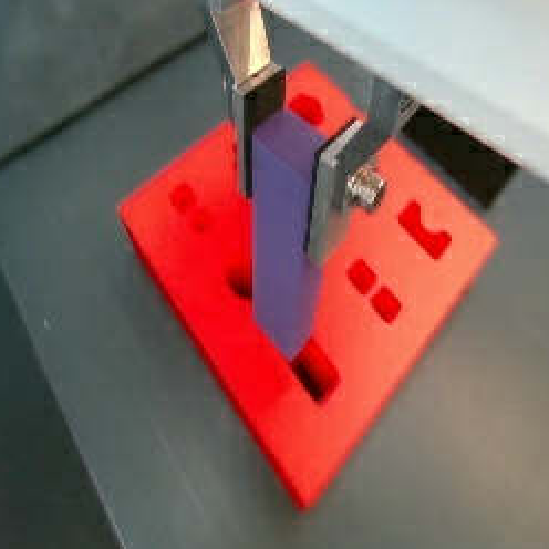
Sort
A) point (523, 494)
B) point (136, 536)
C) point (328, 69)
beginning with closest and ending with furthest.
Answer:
point (136, 536) < point (523, 494) < point (328, 69)

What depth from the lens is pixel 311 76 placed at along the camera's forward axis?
358 millimetres

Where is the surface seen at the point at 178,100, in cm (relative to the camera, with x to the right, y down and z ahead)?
(-11.5, -15.6, 41.1)

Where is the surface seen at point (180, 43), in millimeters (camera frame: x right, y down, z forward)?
(-120, -220, 437)

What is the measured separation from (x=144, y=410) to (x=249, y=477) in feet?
0.301

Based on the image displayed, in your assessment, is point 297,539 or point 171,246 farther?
point 171,246

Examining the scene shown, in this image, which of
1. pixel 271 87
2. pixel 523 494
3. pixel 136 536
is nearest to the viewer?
pixel 271 87

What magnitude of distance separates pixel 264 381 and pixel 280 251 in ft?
0.353

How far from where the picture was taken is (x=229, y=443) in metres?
0.267

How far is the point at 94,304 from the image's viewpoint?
307 mm

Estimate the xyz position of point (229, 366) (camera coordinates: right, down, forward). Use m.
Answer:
(-0.032, 0.048, 0.240)

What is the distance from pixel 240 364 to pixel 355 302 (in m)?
0.093

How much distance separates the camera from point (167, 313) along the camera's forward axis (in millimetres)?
306

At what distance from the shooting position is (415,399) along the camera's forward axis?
28.6cm

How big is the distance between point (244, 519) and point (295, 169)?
0.675 feet

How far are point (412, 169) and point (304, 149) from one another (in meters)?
0.225

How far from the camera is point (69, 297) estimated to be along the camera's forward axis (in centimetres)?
30.8

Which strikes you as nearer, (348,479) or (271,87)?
(271,87)

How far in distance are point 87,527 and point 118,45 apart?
0.377 metres

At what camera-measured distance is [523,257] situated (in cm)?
34.5

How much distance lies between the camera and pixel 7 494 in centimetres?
18.7

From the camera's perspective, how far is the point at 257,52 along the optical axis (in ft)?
0.410

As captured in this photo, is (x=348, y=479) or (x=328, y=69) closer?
(x=348, y=479)
